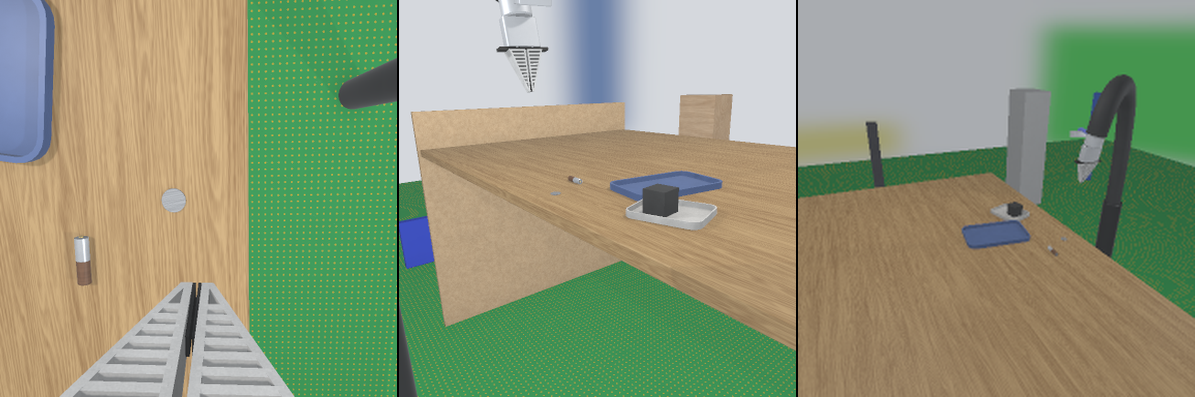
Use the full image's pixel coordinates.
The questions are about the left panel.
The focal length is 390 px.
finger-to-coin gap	23.5 centimetres
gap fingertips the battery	26.8 centimetres
